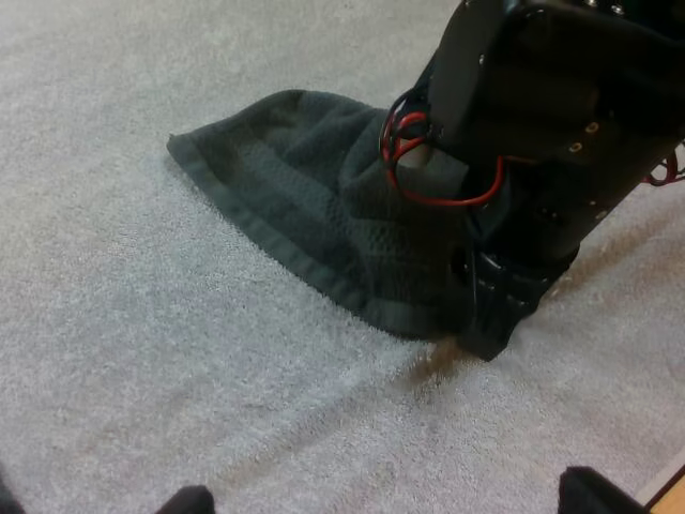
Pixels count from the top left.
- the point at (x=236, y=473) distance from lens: 377 millimetres
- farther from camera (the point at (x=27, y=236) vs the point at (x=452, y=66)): the point at (x=27, y=236)
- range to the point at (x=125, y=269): 448 millimetres
